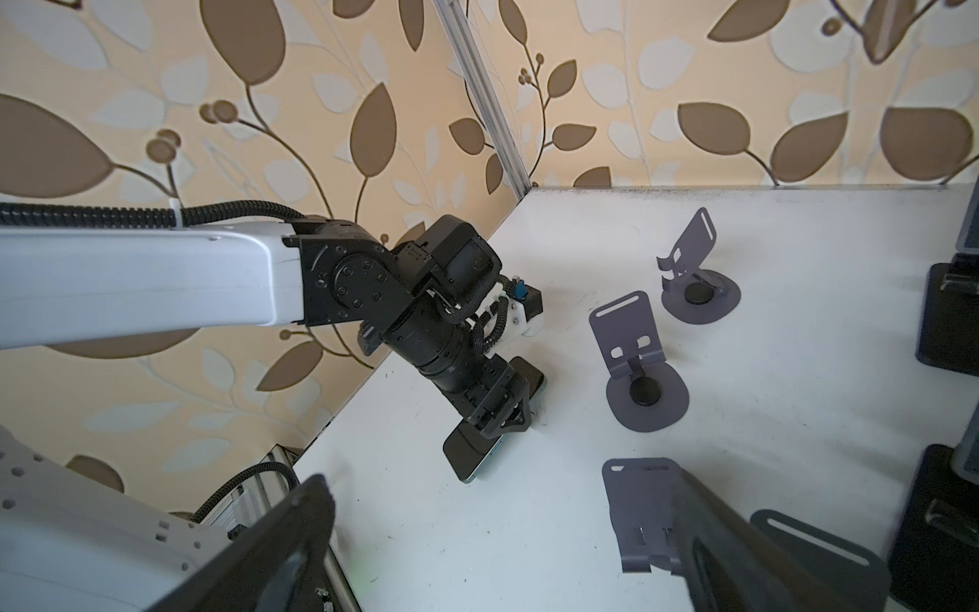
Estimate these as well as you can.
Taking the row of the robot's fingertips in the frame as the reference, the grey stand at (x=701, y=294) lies above it.
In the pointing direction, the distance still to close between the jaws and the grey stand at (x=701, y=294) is 32.5 centimeters.
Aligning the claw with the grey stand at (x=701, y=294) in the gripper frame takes 25.7 centimeters to the right and 10.6 centimeters down.
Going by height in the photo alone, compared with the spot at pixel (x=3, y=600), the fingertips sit higher.
